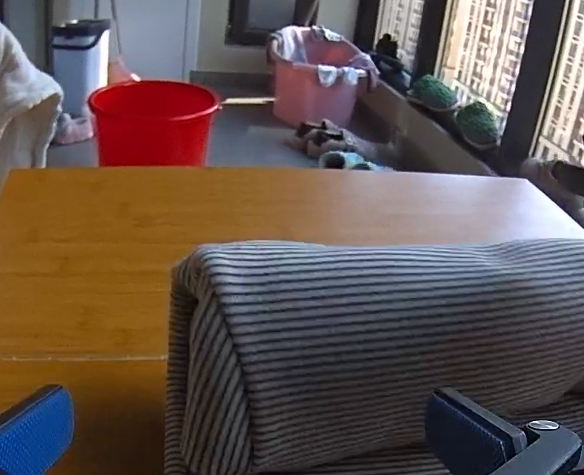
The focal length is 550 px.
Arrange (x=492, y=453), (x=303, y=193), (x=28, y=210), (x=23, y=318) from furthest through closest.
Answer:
(x=303, y=193)
(x=28, y=210)
(x=23, y=318)
(x=492, y=453)

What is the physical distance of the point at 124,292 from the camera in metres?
0.381

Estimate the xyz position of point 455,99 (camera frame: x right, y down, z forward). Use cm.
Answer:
(57.6, -48.3, 184.9)

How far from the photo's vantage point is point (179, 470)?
240mm

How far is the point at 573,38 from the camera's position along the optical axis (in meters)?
1.304

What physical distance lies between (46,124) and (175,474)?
1.479ft

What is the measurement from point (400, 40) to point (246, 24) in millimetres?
756

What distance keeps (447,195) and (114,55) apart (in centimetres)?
209.7

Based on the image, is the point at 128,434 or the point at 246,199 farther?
the point at 246,199

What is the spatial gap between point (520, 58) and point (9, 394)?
1667mm

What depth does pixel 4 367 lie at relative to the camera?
11.75 inches

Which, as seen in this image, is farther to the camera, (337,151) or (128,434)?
(337,151)

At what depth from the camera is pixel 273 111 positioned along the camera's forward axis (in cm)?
231.3

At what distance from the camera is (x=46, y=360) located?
310mm

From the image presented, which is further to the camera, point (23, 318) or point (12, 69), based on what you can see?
point (12, 69)

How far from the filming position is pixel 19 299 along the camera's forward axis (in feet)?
1.165

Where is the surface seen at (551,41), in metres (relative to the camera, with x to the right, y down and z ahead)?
(0.721, -0.539, 1.344)

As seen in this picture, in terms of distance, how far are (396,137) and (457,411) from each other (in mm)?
2060

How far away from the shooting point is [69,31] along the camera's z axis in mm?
1871

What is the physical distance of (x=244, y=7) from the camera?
8.284ft

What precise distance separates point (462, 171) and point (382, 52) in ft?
3.399

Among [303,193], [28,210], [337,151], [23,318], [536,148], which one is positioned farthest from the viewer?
[337,151]

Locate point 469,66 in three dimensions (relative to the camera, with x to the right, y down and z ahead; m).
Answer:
(0.638, -0.610, 1.847)
